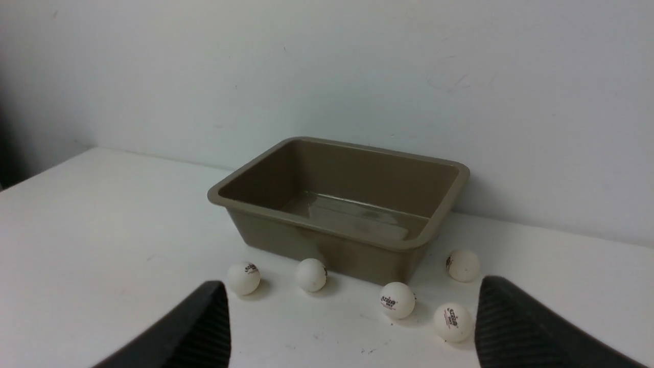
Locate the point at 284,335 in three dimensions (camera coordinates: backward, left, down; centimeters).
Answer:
(-51.3, 5.8, 15.8)

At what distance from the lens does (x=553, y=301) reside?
53.8 centimetres

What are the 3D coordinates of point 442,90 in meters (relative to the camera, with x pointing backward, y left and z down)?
(-0.642, -0.146, -0.141)

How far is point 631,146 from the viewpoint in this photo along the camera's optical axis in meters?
0.580

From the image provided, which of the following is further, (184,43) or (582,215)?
(184,43)

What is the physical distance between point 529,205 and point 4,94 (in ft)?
3.732

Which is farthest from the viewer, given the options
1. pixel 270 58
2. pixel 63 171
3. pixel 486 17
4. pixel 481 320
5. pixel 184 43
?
pixel 63 171

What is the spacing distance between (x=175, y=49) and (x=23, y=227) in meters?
0.377

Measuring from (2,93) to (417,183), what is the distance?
3.226 feet

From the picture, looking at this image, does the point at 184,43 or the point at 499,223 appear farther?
the point at 184,43

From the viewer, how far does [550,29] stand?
0.557 metres

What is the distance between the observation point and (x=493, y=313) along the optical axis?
105 millimetres

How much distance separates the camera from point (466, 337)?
0.481 meters

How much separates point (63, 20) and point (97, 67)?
10.1cm

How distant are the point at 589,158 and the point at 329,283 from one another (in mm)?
375

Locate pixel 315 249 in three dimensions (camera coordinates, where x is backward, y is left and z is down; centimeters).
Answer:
(-58.3, 2.7, 7.2)

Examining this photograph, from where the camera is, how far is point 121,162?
3.051 ft

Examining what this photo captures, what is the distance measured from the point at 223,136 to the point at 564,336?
2.665 ft

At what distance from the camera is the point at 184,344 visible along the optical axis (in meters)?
0.089

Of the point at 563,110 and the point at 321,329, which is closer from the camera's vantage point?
the point at 321,329

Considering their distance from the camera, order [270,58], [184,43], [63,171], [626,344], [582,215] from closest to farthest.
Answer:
[626,344], [582,215], [270,58], [184,43], [63,171]

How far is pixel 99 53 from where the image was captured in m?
0.874

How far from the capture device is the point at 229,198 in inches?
25.08
